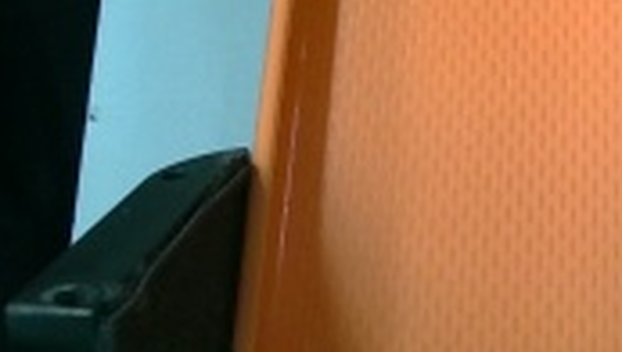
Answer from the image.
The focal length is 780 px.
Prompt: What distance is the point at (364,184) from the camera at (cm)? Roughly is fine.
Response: 9 cm

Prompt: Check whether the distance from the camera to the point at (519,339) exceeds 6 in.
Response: no

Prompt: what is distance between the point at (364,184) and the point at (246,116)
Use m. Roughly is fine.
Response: 0.11 m

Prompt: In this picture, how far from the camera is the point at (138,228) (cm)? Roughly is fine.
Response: 7 cm

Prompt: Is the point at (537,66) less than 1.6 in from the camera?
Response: no

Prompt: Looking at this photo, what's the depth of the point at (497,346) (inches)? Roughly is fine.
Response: 3 in

